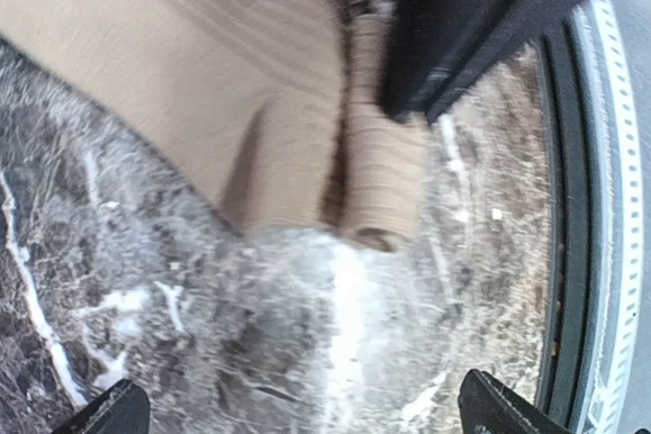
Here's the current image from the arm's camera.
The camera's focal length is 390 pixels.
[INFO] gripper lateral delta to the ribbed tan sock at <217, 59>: left by 3.0 centimetres
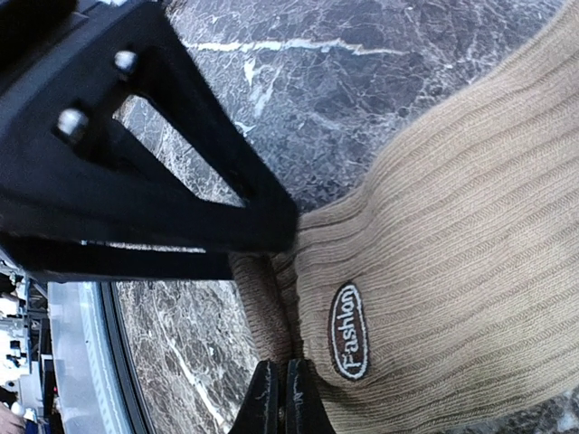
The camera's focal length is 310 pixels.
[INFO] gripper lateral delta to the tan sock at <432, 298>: right by 3.5 centimetres
